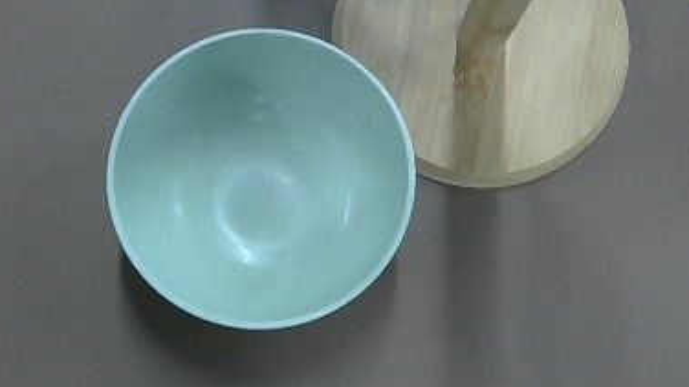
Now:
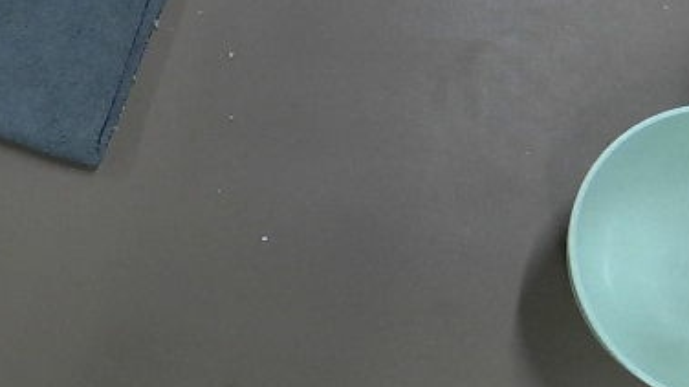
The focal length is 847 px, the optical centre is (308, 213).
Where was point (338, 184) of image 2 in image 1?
out of view
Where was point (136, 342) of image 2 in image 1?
out of view
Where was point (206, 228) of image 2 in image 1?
out of view
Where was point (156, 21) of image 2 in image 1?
out of view
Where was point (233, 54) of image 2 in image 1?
out of view
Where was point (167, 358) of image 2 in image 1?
out of view
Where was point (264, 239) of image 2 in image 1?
out of view
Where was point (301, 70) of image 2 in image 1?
out of view
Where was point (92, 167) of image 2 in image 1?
out of view
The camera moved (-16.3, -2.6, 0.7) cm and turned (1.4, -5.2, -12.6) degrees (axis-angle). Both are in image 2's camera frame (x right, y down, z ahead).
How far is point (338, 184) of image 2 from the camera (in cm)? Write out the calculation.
Same point in image 1: out of view, so can't triangulate
Depth by eye ≈ 43.7 cm
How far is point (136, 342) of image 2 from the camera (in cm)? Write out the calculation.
Same point in image 1: out of view, so can't triangulate
Depth by eye ≈ 42.6 cm
